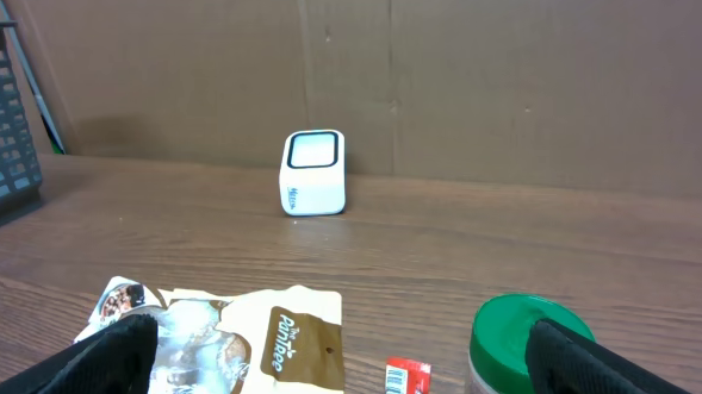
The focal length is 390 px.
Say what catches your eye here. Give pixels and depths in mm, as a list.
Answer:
- red stick packet [407, 385]: 282 mm
- green-lidded jar [501, 330]: 213 mm

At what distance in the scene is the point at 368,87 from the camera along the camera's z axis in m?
0.607

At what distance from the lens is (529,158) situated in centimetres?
57.0

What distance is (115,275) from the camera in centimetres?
44.2

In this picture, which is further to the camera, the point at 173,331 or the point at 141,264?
the point at 141,264

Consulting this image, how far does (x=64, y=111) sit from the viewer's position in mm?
886

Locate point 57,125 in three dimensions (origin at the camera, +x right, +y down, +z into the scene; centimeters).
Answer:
(-71.5, -17.4, 91.7)

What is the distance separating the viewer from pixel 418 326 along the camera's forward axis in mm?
345

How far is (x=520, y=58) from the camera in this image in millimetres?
519

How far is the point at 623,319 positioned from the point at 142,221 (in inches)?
23.27

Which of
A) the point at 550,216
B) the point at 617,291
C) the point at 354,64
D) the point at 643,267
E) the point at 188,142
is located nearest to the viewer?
the point at 617,291

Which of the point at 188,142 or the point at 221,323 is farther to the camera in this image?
the point at 188,142

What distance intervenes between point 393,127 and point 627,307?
0.388 meters

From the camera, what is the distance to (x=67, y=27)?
0.777 metres

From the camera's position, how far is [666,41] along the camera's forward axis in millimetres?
458

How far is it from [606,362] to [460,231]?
0.423 m

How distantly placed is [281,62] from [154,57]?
11.09 inches

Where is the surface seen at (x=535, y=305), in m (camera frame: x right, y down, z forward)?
(0.109, 0.064, 0.231)
